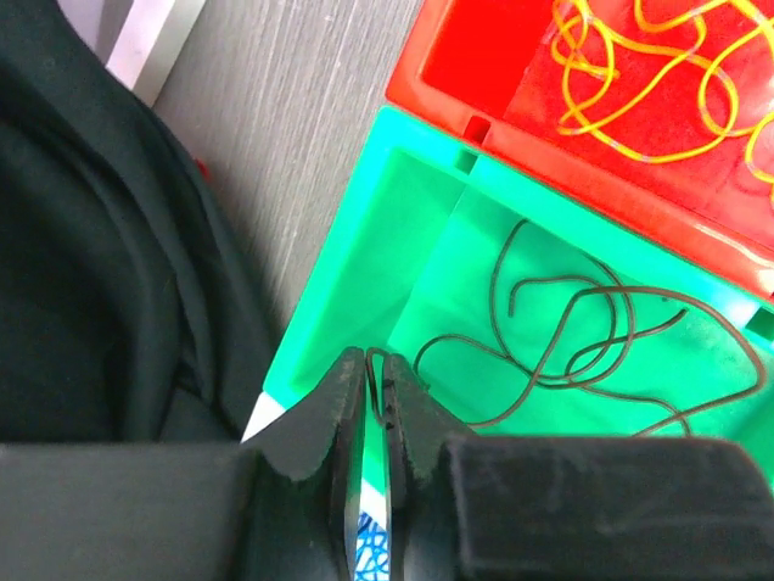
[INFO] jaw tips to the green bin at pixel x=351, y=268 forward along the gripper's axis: 4.9 cm.
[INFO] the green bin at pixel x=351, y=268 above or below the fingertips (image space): Above.
